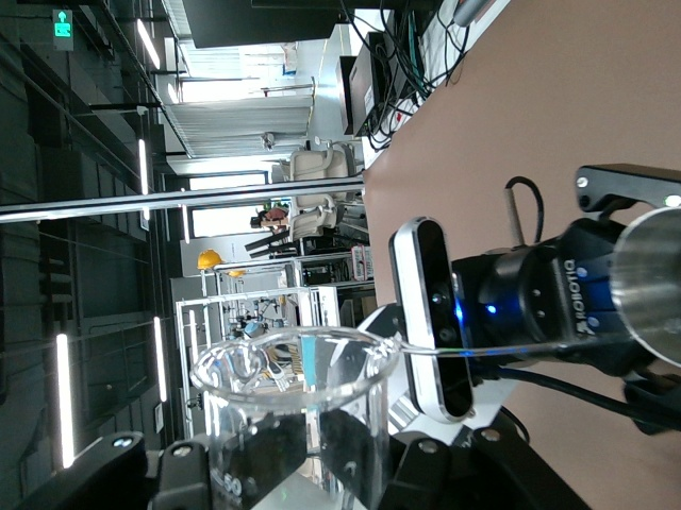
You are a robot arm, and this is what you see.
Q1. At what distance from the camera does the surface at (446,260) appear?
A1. 24.5 cm

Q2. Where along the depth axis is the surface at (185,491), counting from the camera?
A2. 9.0 cm

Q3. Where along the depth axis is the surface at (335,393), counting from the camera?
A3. 9.3 cm

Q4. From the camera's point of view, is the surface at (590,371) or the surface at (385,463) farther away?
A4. The surface at (590,371)

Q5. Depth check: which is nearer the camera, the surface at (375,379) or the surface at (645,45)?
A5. The surface at (375,379)

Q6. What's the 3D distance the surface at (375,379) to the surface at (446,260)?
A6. 16.0 cm

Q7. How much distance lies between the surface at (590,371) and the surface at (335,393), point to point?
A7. 46.3 cm

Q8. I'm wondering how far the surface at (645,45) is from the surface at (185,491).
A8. 46.2 cm

